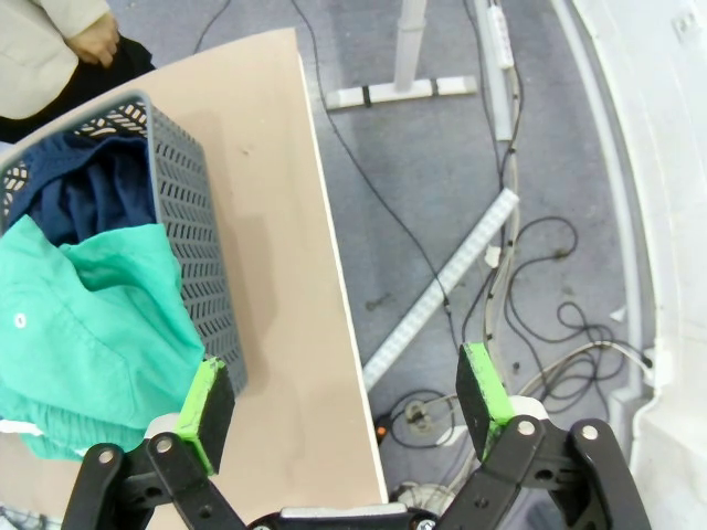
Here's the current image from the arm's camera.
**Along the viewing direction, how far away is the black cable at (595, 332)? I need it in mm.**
1232mm

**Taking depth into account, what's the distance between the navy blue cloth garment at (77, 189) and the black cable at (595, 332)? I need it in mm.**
1467mm

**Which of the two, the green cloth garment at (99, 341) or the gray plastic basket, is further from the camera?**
The gray plastic basket

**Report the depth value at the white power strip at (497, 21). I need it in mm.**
1169mm

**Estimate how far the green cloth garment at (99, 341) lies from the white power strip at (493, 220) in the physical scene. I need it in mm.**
1198mm

